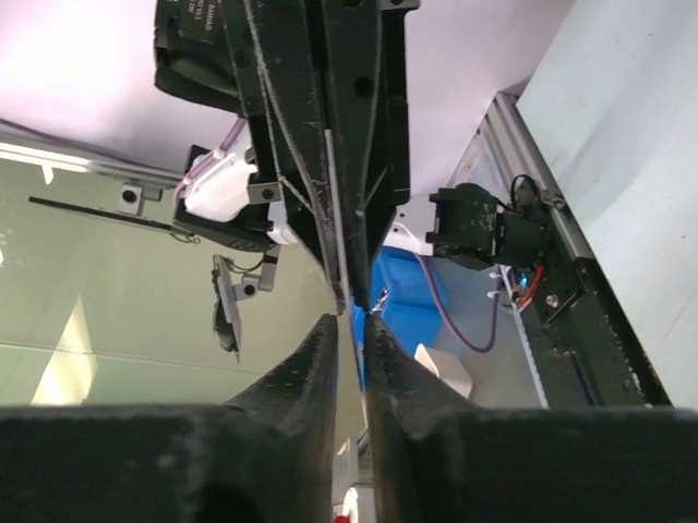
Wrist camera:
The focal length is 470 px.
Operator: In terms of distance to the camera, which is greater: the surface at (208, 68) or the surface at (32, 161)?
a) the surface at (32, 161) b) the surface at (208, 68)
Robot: a) the surface at (32, 161)
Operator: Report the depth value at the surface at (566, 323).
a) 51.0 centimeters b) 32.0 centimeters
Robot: a) 51.0 centimeters
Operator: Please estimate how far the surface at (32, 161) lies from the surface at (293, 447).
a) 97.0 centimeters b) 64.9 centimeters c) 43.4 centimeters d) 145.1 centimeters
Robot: a) 97.0 centimeters
